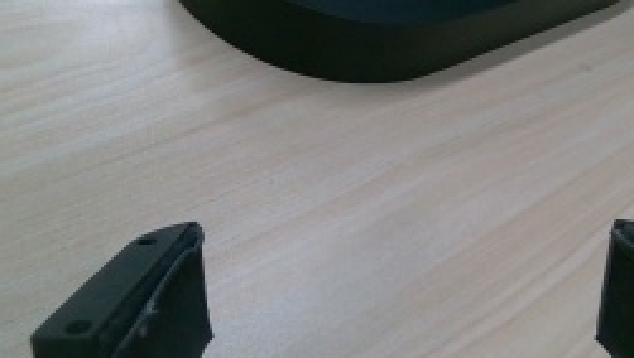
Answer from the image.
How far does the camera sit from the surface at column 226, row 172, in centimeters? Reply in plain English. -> Looking through the camera, the surface at column 226, row 172 is about 18.2 cm away.
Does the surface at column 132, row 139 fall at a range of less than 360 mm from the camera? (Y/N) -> Y
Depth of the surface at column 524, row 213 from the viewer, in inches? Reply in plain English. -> The surface at column 524, row 213 appears at a camera distance of 7.8 in.
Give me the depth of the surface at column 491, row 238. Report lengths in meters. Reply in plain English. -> The surface at column 491, row 238 is at a depth of 0.187 m.
